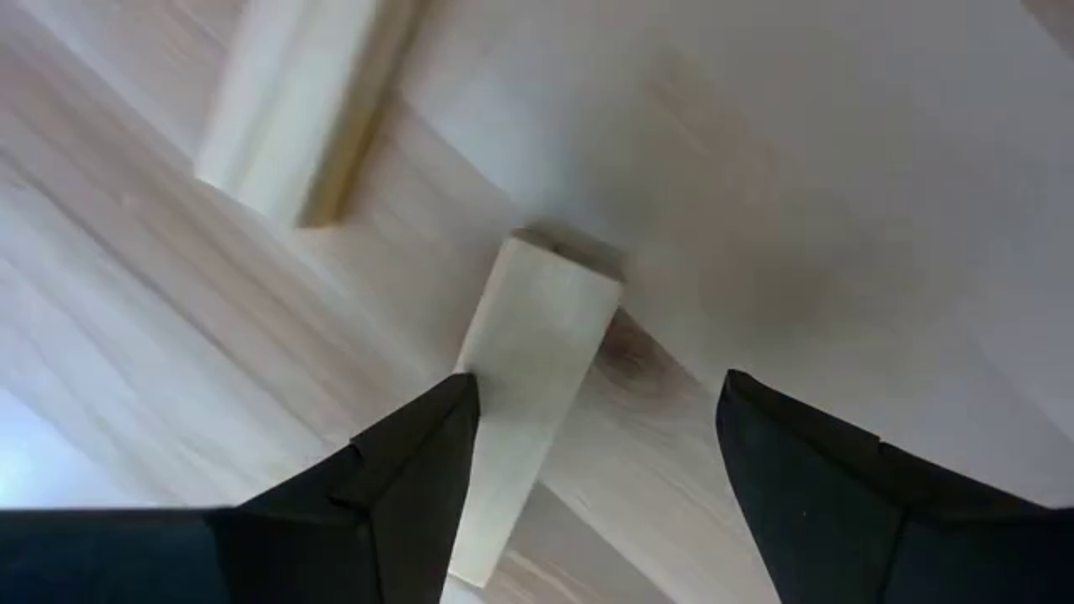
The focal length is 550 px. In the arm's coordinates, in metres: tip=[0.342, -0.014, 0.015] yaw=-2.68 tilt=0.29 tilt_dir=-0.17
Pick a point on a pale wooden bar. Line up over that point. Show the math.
Pale wooden bar: pixel (529, 363)
Going straight down, the gripper lands at: (598, 387)
Gap right in the picture ≈ -0.012 m
Gap up in the picture ≈ 0.008 m
Picture right, in the arm's axes = (cos(yaw), sin(yaw)) = (cos(-2.68), sin(-2.68)) = (-0.895, -0.445)
Picture up, in the arm's axes = (-sin(yaw), cos(yaw)) = (0.445, -0.895)
Move = gap right × picture right + gap up × picture up = -0.012 × (-0.895, -0.445) + 0.008 × (0.445, -0.895) = (0.014, -0.002) m
New position = tip + move = (0.342, -0.014) + (0.014, -0.002) = (0.356, -0.016) m
Length of the move = √(0.014² + (-0.002)²) = 0.014 m
Lined up to begin with (within 0.02 m)? 0.014 < 0.02, so yes
